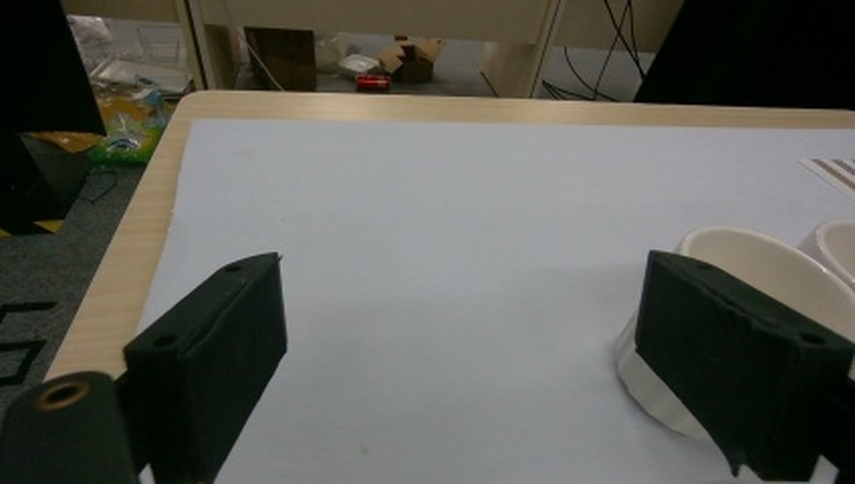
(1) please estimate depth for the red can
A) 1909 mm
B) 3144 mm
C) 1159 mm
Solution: A)
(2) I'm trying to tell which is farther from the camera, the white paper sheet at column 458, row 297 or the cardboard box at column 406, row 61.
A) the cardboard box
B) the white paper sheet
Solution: A)
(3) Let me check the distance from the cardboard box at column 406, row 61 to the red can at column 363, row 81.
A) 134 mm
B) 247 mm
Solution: B)
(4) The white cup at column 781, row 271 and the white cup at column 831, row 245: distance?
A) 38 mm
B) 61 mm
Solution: A)
